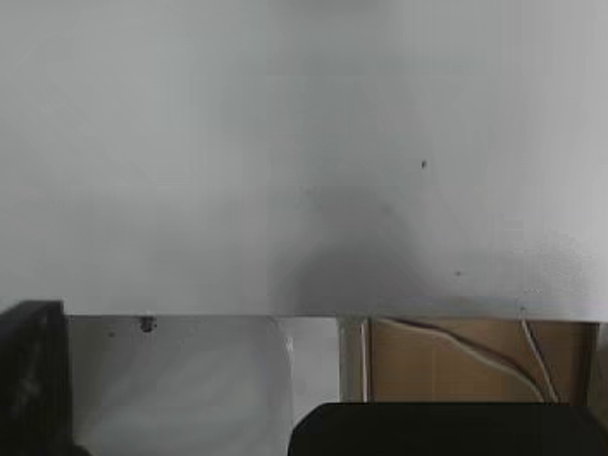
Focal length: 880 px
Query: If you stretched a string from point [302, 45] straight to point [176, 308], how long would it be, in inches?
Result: I'd say 4.4 in.
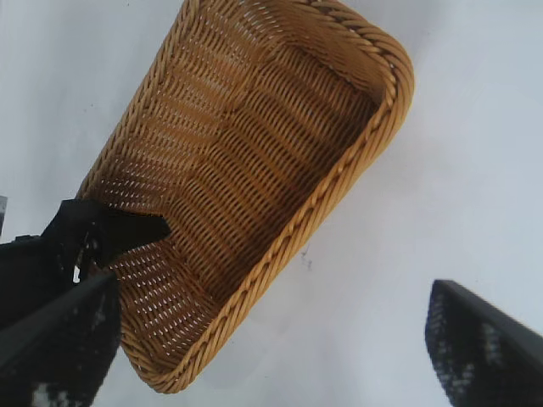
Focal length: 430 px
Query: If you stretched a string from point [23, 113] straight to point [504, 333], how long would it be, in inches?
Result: I'd say 23.6 in.
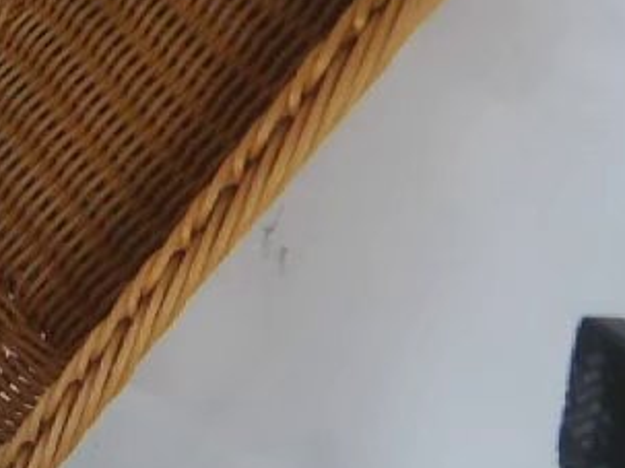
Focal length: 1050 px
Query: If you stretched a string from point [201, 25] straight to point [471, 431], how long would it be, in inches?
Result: I'd say 5.8 in.
